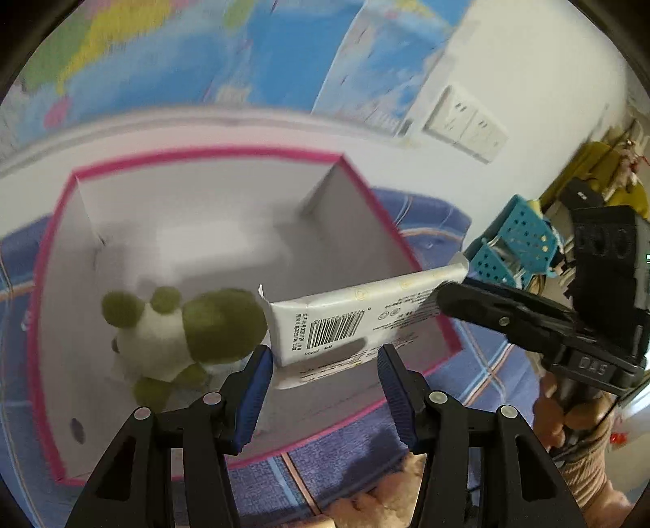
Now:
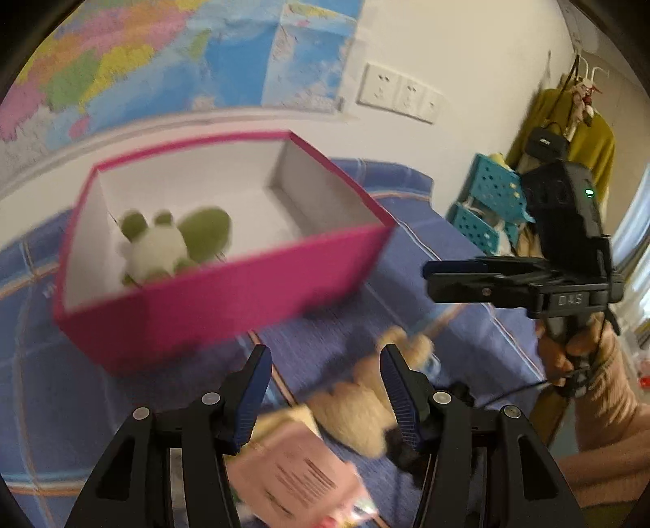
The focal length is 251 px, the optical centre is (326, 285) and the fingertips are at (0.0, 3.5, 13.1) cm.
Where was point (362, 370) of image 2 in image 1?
[388, 491]
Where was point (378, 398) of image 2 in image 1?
[398, 516]
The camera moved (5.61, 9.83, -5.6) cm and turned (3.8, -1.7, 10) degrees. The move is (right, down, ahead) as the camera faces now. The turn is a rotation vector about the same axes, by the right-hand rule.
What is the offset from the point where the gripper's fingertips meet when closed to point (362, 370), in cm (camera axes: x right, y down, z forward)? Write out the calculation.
In image 1: (388, 491)
Lens distortion: too large to triangulate
Estimated depth ~ 19.5 cm
Right of the camera ~ 3.0 cm
Down from the camera ~ 6.9 cm
Offset = (right, down, depth) - fingertips = (3.0, 6.9, 19.5) - (0.0, 3.5, 13.1) = (3.0, 3.4, 6.4) cm
Is that point where the fingertips would close? no
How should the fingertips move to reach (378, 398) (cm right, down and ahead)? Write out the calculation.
In image 1: (398, 516)
Lens distortion: too large to triangulate
Estimated depth ~ 17.4 cm
Right of the camera ~ 4.0 cm
Down from the camera ~ 8.6 cm
Offset = (right, down, depth) - fingertips = (4.0, 8.6, 17.4) - (0.0, 3.5, 13.1) = (4.0, 5.1, 4.3) cm
Is that point where the fingertips would close? no
